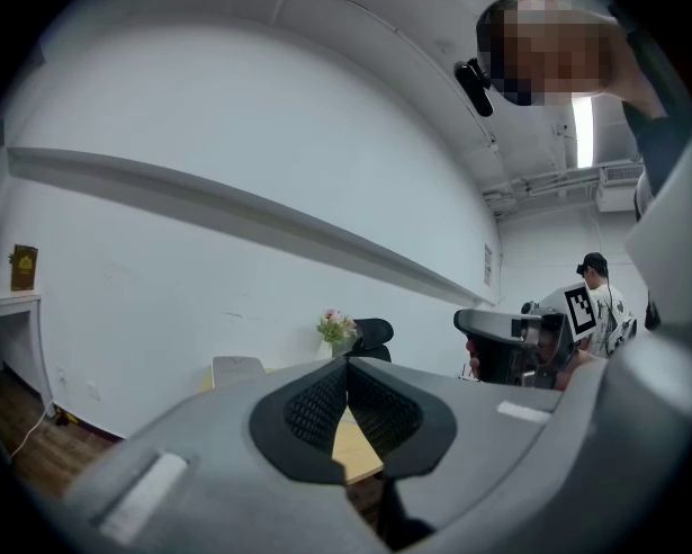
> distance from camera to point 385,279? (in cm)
121.3 centimetres
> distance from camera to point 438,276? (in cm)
140.5 centimetres
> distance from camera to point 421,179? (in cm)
127.8 centimetres
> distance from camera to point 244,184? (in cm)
59.2 centimetres
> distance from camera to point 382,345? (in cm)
109.6 centimetres
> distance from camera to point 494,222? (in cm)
289.0 centimetres
